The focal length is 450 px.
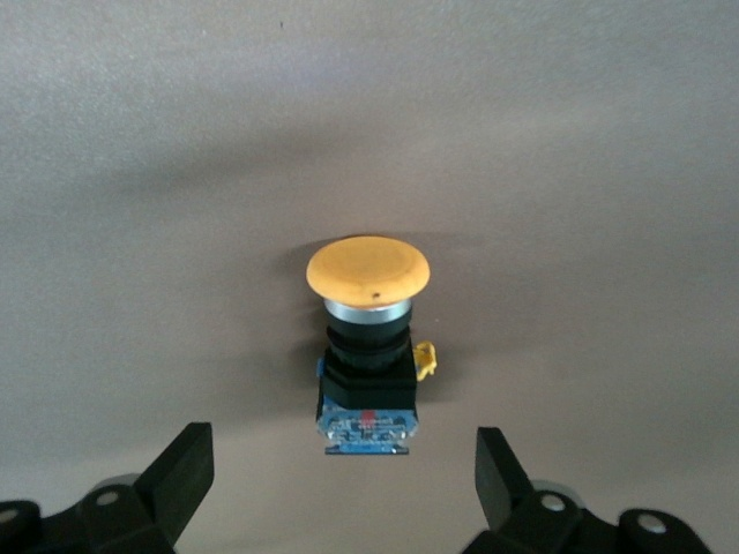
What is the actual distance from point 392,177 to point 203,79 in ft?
0.211

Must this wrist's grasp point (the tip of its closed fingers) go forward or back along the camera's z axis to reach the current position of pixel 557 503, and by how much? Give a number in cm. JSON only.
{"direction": "back", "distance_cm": 6.2}

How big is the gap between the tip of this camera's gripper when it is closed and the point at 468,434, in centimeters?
6.6

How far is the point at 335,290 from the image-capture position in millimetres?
132

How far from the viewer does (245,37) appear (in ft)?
0.421

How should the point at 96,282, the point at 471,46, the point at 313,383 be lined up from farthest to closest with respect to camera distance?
the point at 313,383 → the point at 96,282 → the point at 471,46

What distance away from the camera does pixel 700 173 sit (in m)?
0.150

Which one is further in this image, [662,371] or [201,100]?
[662,371]

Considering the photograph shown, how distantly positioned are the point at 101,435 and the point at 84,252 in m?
0.090

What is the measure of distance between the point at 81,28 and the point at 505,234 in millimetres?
144

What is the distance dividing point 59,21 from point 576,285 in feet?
0.612

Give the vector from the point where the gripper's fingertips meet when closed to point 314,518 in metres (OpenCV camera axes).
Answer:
(-0.019, 0.058, 0.062)

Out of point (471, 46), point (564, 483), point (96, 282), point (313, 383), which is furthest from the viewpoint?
point (564, 483)

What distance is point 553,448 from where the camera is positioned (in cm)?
20.8

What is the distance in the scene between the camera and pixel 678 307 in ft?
0.573

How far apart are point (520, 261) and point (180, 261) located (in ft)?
0.402

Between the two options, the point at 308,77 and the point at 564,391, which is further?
the point at 564,391

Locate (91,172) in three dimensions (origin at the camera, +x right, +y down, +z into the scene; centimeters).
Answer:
(-9.1, -3.6, 14.4)

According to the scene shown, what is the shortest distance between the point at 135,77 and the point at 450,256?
0.379 ft

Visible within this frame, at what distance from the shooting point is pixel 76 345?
0.572ft

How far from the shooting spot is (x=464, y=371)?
186 millimetres

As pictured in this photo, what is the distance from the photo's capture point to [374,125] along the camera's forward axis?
0.140 m

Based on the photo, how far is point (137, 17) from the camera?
0.411ft

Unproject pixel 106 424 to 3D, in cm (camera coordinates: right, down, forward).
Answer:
(-11.6, 6.2, 19.3)

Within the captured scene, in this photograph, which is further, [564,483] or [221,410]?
[564,483]

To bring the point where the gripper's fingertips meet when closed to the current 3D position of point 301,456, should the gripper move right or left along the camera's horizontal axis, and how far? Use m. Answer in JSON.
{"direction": "left", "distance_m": 0.022}

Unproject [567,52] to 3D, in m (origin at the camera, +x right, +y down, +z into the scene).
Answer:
(0.058, -0.068, 0.132)
